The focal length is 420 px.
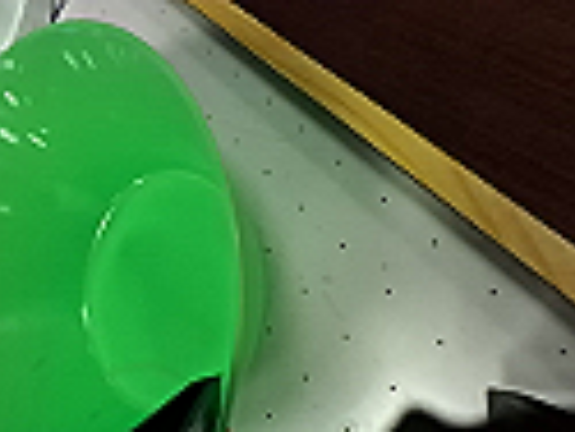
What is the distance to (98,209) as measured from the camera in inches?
9.51

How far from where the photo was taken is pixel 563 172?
2.450 ft

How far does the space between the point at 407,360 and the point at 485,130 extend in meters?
0.788

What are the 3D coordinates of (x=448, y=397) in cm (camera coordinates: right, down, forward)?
(5.6, 6.3, 14.3)

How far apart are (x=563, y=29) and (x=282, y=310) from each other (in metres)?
0.875

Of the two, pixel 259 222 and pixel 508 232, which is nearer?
pixel 508 232

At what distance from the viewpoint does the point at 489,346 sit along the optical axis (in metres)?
0.138

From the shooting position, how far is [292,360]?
0.177 meters

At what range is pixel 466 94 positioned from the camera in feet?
2.763

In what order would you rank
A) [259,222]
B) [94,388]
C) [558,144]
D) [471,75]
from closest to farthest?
[259,222]
[94,388]
[558,144]
[471,75]

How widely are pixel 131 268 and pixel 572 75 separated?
2.798 ft

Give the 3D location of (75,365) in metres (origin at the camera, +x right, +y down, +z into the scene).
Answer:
(-0.115, 0.082, 0.230)

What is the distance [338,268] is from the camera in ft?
0.556

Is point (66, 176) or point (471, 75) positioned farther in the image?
point (471, 75)

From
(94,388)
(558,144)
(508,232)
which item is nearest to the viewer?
(508,232)

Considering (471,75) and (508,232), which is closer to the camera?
(508,232)

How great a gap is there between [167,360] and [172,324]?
0.018 metres

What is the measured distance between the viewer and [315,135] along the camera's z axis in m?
0.181

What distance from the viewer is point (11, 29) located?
308mm

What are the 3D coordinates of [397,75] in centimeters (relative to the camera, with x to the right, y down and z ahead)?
(24.7, -31.4, 92.2)

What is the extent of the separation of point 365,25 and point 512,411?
3.367ft

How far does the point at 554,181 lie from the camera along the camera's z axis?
752 mm

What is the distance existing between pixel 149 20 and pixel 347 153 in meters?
0.160
